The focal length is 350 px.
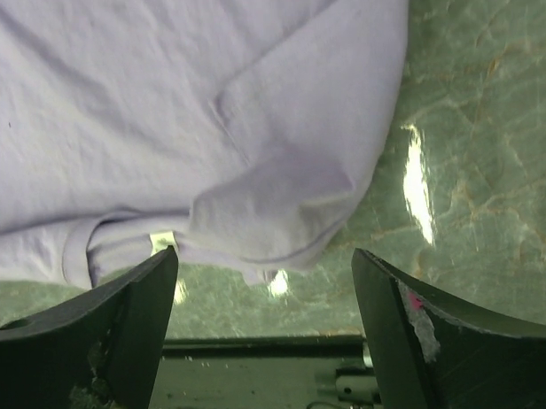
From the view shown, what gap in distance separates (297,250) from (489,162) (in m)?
0.14

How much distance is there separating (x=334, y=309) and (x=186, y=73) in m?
0.23

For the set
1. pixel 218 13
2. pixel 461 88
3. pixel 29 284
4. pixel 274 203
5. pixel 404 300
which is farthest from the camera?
pixel 29 284

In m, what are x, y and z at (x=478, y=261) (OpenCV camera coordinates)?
(0.148, 0.041, 0.249)

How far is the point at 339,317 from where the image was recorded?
290 mm

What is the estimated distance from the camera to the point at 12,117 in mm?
326

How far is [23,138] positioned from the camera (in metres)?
0.33

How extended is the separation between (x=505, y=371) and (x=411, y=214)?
0.21 meters

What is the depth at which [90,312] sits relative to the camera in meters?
0.08

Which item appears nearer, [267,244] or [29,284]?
[267,244]

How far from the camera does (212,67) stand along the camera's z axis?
10.41 inches

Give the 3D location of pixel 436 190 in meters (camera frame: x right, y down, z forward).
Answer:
(0.115, -0.010, 0.245)

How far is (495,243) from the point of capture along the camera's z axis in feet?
0.80

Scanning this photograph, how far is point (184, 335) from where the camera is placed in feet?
1.11

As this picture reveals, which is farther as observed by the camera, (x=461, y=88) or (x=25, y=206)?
(x=25, y=206)

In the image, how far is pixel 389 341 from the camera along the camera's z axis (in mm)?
105

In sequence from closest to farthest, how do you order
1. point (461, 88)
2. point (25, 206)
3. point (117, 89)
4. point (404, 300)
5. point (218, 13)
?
1. point (404, 300)
2. point (461, 88)
3. point (218, 13)
4. point (117, 89)
5. point (25, 206)

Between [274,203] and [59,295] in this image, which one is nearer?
[274,203]

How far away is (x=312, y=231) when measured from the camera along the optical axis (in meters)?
0.21

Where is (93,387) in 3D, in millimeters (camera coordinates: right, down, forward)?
(-41, 41, 77)

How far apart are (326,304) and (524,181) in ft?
0.55

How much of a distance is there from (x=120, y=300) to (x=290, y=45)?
0.21 m

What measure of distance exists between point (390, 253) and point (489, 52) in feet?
0.48
